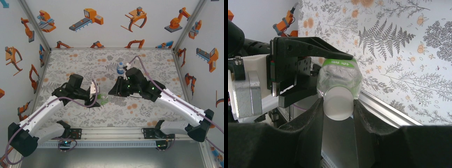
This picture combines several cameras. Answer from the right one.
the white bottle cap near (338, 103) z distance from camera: 5.8 inches
